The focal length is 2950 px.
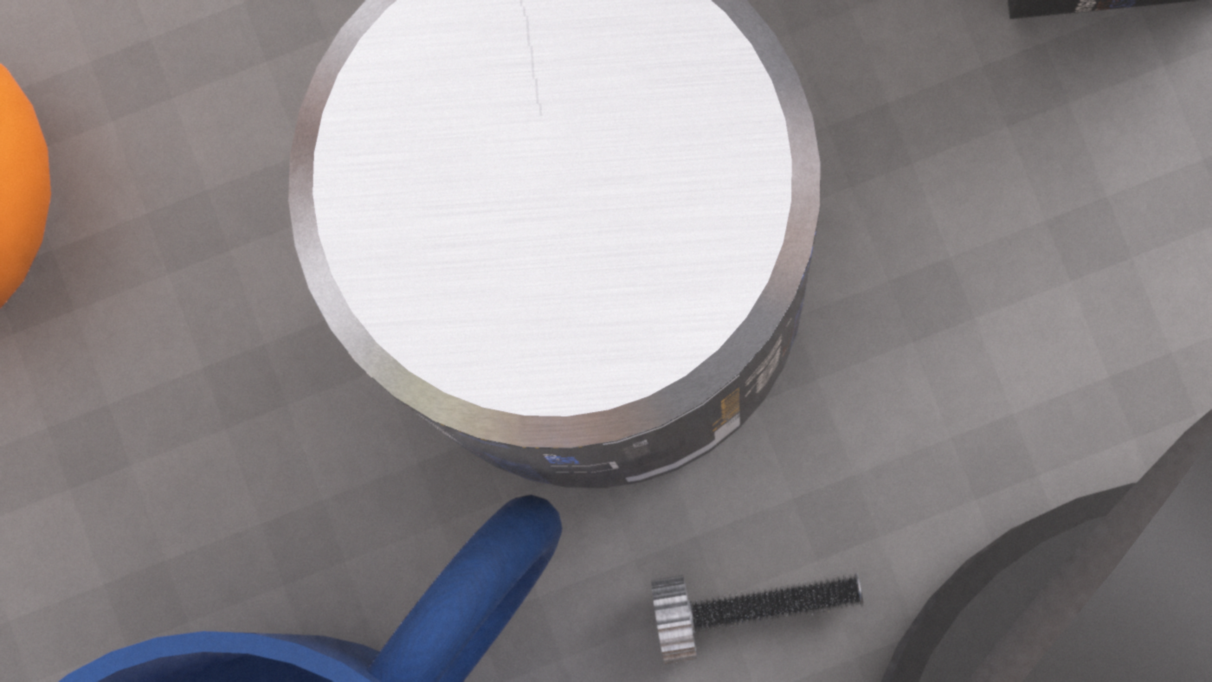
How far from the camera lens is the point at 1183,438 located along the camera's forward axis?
40.7 centimetres

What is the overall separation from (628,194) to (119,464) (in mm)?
147

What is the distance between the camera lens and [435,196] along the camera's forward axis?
1.330ft

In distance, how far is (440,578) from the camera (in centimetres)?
44.5

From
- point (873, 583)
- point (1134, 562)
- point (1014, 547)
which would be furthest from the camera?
point (873, 583)

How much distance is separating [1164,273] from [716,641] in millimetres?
100

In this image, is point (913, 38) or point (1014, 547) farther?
point (913, 38)

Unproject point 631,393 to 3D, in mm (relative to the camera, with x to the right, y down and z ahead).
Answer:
(3, 7, 401)

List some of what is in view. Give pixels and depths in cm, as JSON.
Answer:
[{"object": "bolt", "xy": [691, 617], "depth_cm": 49.7}]

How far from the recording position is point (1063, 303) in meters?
0.510

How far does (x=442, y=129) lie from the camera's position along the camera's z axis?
406mm

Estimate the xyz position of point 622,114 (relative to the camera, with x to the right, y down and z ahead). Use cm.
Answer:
(0.2, -3.1, 40.5)

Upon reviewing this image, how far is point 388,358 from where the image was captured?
40.4cm

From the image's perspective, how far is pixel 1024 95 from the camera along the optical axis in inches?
20.25

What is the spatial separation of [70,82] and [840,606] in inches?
6.45

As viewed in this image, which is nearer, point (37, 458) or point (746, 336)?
point (746, 336)

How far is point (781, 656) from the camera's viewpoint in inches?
19.92

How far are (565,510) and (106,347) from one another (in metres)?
0.086
